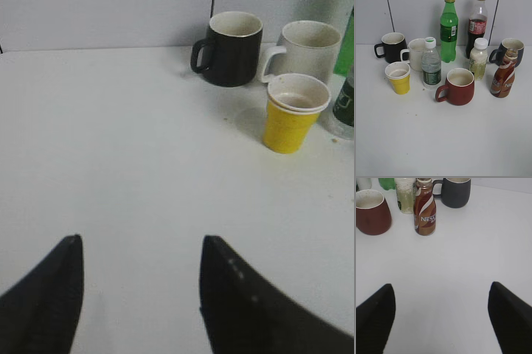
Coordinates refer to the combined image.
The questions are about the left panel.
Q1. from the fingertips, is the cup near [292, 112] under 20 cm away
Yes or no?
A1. no

